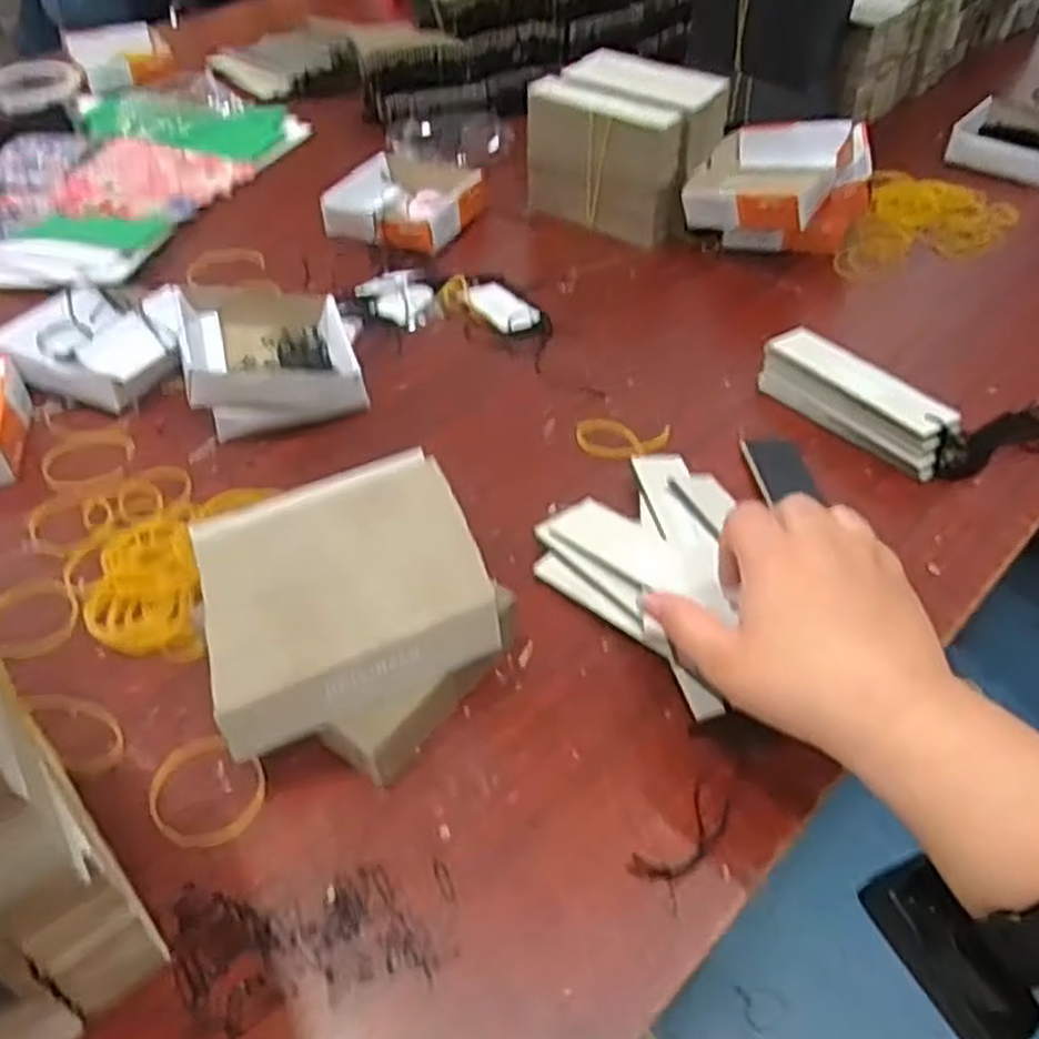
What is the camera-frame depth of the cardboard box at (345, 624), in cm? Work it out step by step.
Opposite edges: (209, 684), (496, 584)
Real size across the line of sight ≈ 14.3 cm
Size in the image = √((496 - 209)² + (684 - 584)²) = 304 px
Focal length ≈ 880 px
Depth = focal length × real size / size in the image = 880 × 14.3 / 304 = 41.4 cm
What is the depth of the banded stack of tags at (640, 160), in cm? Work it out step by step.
Opposite edges: (526, 135), (723, 135)
Real size across the line of sight ≈ 17.2 cm
Size in the image = 723 - 526 = 197 px
Depth = focal length × real size / size in the image = 880 × 17.2 / 197 = 76.8 cm
